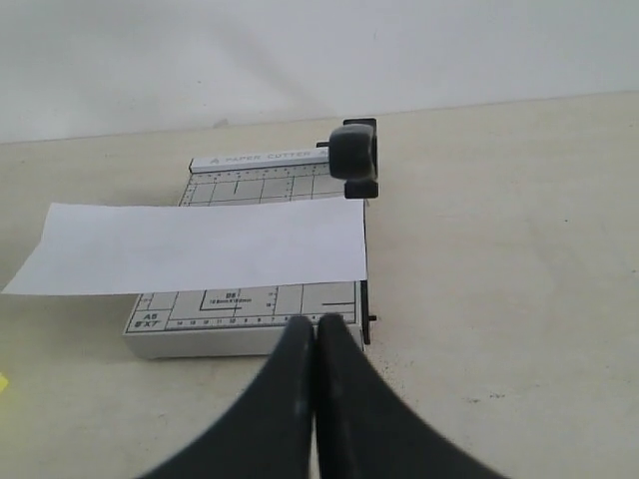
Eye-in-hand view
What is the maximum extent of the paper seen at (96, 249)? approx. 0.292 m
